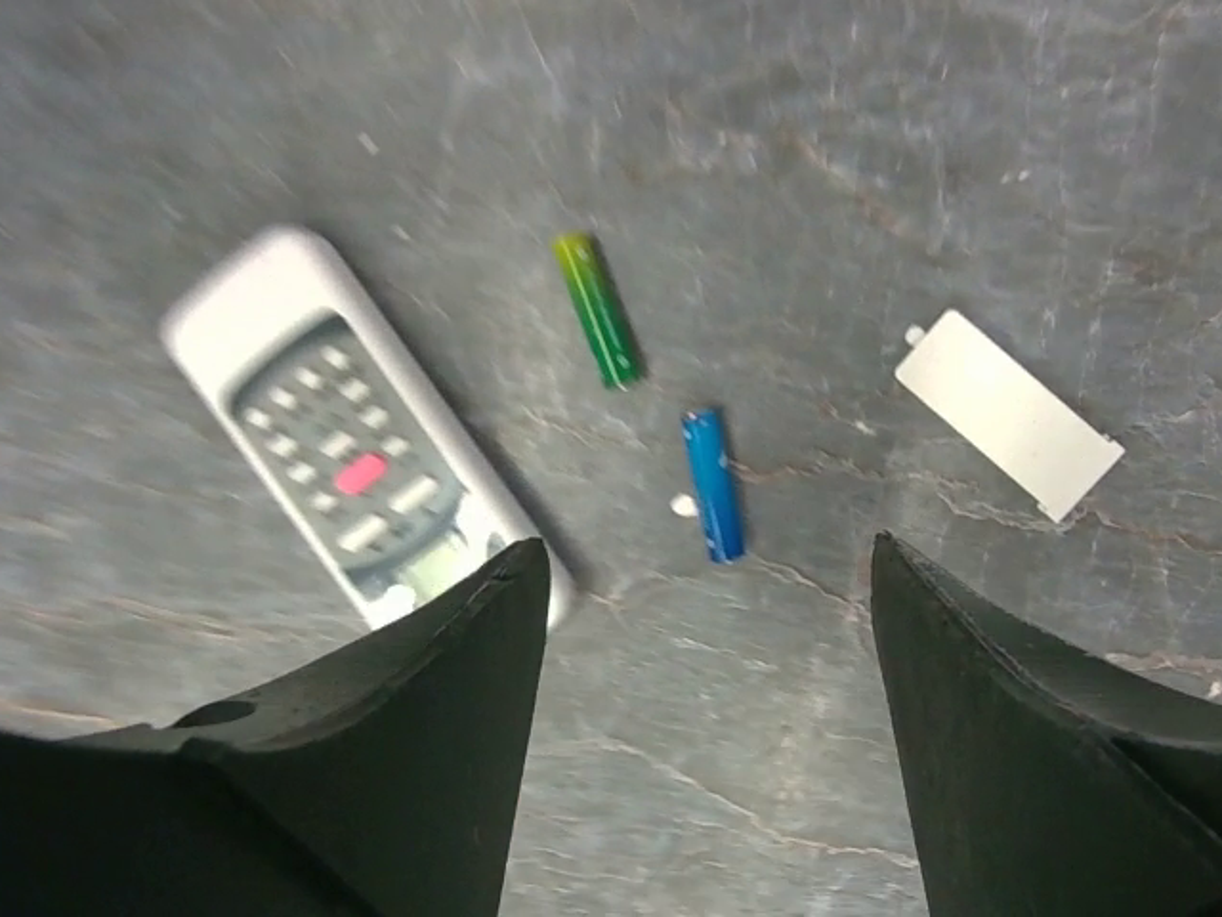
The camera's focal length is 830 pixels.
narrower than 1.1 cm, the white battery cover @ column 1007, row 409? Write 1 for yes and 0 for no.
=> 0
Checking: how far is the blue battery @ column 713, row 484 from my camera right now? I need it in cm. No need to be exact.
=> Roughly 23 cm from the viewpoint.
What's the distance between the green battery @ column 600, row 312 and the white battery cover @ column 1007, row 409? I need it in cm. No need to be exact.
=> Close to 11 cm.
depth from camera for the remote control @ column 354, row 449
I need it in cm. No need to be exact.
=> Maybe 23 cm.
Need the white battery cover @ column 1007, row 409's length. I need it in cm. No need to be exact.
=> 6 cm or so.
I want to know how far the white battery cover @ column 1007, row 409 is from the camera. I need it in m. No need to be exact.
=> It's 0.22 m away.
